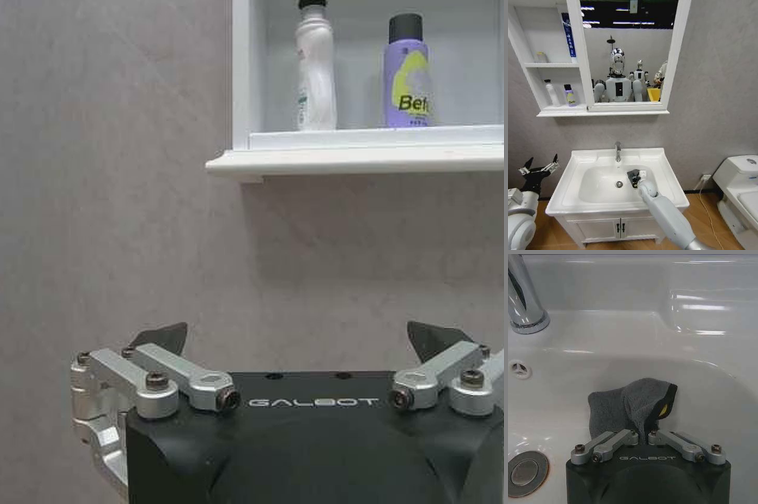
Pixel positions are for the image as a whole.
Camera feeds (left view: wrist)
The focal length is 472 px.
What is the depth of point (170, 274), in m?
0.595
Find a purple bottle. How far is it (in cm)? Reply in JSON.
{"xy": [406, 72], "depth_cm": 46.6}
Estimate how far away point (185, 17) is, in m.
0.590
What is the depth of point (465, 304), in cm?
52.6
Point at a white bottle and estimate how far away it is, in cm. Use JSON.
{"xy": [314, 64], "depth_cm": 48.5}
